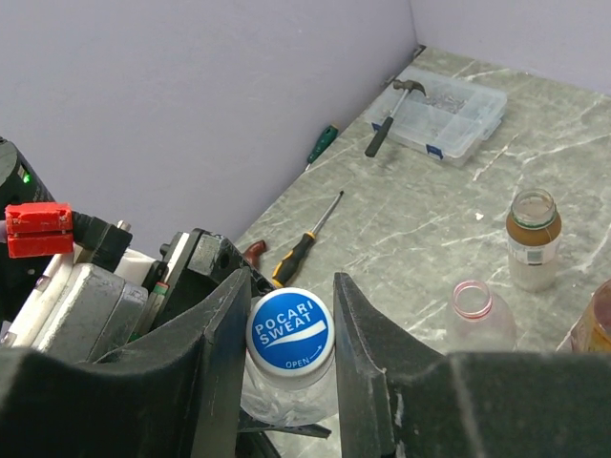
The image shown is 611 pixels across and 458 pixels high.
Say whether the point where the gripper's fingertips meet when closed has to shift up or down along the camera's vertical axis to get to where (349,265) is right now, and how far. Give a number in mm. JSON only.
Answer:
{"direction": "down", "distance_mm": 40}

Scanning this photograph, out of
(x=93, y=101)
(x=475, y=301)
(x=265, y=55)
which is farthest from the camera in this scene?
(x=265, y=55)

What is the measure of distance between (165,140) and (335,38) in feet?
1.149

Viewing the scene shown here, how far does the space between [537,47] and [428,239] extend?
359mm

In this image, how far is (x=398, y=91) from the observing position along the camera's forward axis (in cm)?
72.9

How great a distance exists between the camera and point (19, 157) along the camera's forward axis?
189 millimetres

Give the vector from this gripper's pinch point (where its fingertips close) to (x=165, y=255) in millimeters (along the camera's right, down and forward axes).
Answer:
(-67, -5, 63)

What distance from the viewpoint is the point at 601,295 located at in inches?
14.17

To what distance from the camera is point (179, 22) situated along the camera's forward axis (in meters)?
0.563

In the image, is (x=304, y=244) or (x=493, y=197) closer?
(x=493, y=197)

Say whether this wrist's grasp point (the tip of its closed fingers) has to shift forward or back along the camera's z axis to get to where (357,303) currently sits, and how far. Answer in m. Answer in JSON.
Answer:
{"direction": "back", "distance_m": 0.041}

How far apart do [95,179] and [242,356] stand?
1.839 feet

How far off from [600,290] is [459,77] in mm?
512

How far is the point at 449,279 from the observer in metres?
0.574

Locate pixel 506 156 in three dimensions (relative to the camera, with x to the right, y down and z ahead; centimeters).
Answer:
(31.0, -11.3, 63.3)

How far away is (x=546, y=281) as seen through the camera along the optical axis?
49.9 cm

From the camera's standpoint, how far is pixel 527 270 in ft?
1.555

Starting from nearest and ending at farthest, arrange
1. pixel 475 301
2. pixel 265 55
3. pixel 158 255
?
pixel 475 301 < pixel 265 55 < pixel 158 255

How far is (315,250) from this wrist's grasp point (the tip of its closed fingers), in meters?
0.547

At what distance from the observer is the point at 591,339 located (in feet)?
1.257

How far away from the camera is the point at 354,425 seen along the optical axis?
7.8cm

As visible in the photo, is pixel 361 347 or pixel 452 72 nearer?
pixel 361 347

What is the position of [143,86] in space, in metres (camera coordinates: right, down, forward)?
(-0.226, -0.199, 0.575)

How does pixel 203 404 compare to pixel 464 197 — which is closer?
pixel 203 404

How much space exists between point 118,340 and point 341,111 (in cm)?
74.9

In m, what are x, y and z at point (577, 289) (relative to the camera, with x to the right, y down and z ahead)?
(0.332, 0.074, 0.500)

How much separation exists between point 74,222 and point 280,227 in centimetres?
61.3
